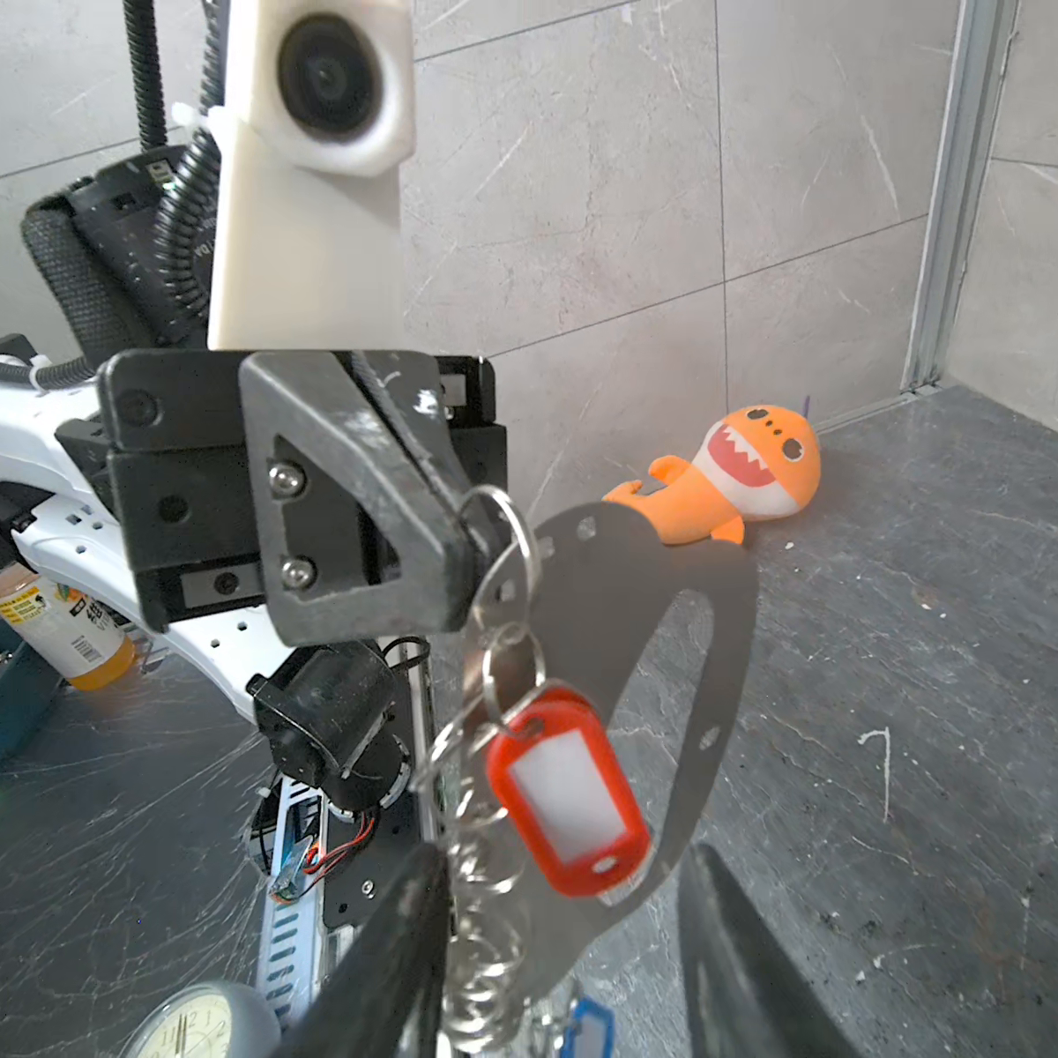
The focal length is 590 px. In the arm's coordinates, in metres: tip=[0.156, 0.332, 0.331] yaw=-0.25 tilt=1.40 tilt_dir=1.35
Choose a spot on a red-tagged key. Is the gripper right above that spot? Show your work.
Red-tagged key: pixel (557, 780)
Going straight down, the gripper lands at: (556, 869)
Gap right in the picture ≈ 0.002 m
Gap up in the picture ≈ 0.009 m
Picture right, in the arm's axes = (cos(yaw), sin(yaw)) = (cos(-0.25), sin(-0.25)) = (0.969, -0.247)
Picture up, in the arm's axes = (-sin(yaw), cos(yaw)) = (0.247, 0.969)
Move = gap right × picture right + gap up × picture up = 0.002 × (0.969, -0.247) + 0.009 × (0.247, 0.969) = (0.004, 0.008) m
New position = tip + move = (0.156, 0.332) + (0.004, 0.008) = (0.160, 0.340) m
Length of the move = √(0.004² + 0.008²) = 0.009 m
Lined up (within 0.02 m)? 0.009 < 0.02, so yes
